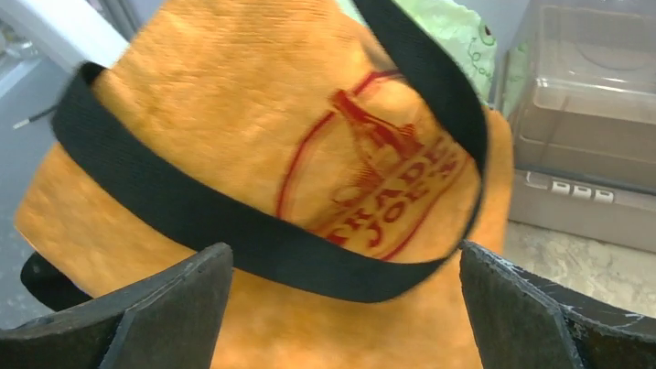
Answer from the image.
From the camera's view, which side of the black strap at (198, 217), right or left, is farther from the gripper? left
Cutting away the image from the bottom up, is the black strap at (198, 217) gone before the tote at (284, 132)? yes
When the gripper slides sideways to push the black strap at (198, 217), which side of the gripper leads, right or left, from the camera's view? left
